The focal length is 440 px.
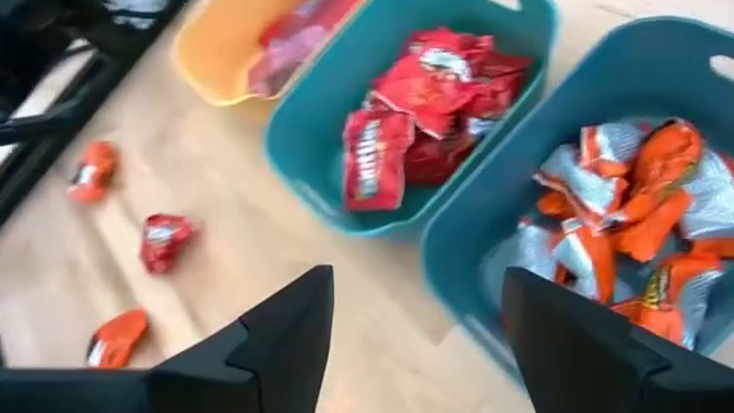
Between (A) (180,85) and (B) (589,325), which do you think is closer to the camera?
(B) (589,325)

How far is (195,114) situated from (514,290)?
495 mm

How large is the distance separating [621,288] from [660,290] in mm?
30

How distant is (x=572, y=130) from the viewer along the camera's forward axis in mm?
278

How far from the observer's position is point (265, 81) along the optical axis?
18.29 inches

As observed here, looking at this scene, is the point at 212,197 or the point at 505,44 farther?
the point at 212,197

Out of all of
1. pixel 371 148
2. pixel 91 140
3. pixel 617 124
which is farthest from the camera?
pixel 91 140

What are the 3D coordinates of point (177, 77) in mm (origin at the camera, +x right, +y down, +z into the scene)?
(-239, -164, 555)

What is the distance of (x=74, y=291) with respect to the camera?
19.88 inches

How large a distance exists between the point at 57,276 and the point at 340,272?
38.7 cm

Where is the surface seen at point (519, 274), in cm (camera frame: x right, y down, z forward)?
(3.5, 1.5, 9.8)

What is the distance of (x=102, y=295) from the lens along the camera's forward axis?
48.1 cm

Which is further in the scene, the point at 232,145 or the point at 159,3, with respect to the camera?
the point at 159,3

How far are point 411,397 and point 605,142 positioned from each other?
0.692 feet

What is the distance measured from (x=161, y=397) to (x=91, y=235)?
0.578m

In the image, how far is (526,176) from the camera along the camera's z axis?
28.2 centimetres

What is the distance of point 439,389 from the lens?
0.982 feet

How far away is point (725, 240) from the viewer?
240 millimetres

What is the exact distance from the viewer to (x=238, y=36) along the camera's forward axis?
1.540 feet

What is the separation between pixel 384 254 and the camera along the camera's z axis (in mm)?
351

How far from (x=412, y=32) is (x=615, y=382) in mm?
348

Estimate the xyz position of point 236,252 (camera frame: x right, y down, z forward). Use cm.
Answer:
(-12.3, 4.4, 41.7)

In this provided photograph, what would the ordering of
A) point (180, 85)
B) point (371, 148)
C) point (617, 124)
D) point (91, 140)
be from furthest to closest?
point (91, 140)
point (180, 85)
point (371, 148)
point (617, 124)
